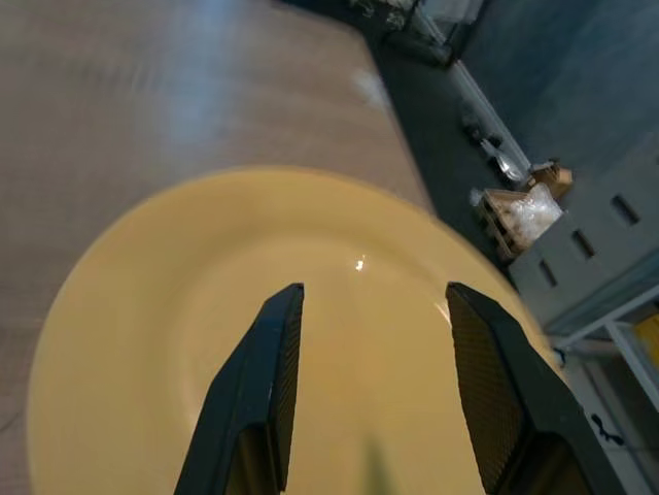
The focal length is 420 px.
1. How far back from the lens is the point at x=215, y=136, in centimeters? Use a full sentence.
Looking through the camera, the point at x=215, y=136 is about 27.6 cm away.
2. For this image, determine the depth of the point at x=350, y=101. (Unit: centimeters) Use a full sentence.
The picture puts the point at x=350, y=101 at a depth of 37.4 cm.
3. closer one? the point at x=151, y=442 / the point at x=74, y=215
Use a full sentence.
Of the point at x=151, y=442 and the point at x=74, y=215, the shallower in depth is the point at x=151, y=442.
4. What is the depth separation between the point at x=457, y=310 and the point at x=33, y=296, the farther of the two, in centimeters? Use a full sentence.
Depth-wise, the point at x=33, y=296 exceeds the point at x=457, y=310 by 6.4 cm.
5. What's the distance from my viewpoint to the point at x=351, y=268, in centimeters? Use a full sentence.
The camera sees the point at x=351, y=268 at a depth of 22.0 cm.
